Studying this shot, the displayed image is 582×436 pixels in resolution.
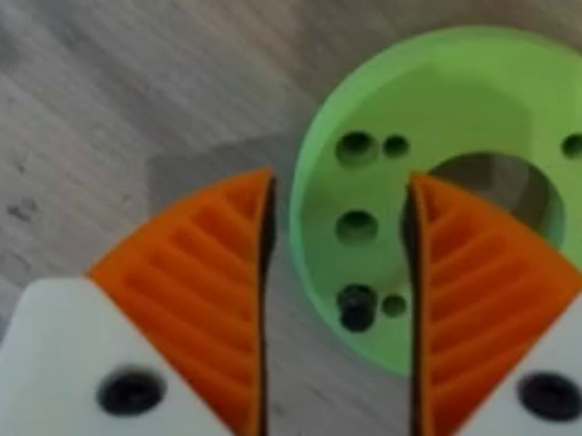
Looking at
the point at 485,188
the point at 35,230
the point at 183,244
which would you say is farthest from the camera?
the point at 35,230

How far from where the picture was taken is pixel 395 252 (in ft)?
0.646

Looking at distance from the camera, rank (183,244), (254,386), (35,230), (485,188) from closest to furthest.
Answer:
(254,386), (183,244), (485,188), (35,230)

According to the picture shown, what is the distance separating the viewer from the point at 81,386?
144 millimetres

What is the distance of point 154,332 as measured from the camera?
0.158 m

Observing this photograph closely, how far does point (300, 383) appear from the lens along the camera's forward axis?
9.69 inches

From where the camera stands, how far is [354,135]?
0.195 metres

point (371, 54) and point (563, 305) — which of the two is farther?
point (371, 54)

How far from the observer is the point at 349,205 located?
19.5cm

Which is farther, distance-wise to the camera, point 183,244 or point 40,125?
point 40,125

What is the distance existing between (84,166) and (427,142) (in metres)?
0.087

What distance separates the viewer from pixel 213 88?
21.2 cm

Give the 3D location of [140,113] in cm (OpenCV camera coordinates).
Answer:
(-3.7, -2.6, 21.6)

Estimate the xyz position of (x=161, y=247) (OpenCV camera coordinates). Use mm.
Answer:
(-24, 5, 169)

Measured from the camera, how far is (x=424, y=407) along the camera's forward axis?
142 millimetres

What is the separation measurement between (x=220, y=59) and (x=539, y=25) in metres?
0.075

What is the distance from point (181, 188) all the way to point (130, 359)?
0.081 m

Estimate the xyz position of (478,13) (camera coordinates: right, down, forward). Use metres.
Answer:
(0.043, -0.047, 0.202)

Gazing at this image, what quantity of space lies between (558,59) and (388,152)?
0.135ft

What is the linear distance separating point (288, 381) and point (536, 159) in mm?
95

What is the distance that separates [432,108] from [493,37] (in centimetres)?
2.0

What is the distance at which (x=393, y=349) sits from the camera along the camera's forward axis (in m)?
0.205

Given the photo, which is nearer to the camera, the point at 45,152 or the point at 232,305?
the point at 232,305
